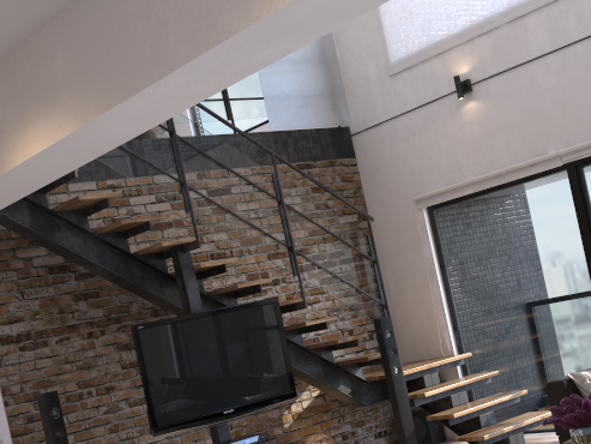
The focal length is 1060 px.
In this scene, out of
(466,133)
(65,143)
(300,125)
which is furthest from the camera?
(300,125)

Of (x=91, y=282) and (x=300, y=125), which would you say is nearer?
(x=91, y=282)

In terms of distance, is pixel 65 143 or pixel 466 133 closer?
pixel 65 143

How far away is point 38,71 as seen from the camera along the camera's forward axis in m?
4.45

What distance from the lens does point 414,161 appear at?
9201 mm

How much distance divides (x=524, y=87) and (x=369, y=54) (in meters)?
1.77

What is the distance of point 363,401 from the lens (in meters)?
8.65

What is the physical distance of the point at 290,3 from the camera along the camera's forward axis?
3187 millimetres

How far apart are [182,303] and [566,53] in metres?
3.34

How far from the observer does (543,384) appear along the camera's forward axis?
840 centimetres

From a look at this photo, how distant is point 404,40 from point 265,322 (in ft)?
9.63

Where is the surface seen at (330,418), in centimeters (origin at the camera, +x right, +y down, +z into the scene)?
(29, 167, 900)

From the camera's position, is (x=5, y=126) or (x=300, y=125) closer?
(x=5, y=126)

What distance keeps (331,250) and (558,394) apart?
7.24ft

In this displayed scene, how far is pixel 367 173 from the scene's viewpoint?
9687 millimetres

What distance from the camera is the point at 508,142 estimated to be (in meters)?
8.36

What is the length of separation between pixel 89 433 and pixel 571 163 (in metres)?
4.08

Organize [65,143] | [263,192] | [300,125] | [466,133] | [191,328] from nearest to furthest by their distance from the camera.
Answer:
[65,143] < [191,328] < [263,192] < [466,133] < [300,125]

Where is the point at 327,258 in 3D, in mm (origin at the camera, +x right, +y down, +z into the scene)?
(247, 278, 8085)

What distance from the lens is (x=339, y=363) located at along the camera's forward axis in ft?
27.8

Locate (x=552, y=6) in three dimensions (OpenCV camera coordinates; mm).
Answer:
(1902, -1590, 7918)

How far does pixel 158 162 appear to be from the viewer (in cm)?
737

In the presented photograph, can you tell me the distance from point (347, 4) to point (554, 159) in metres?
5.04
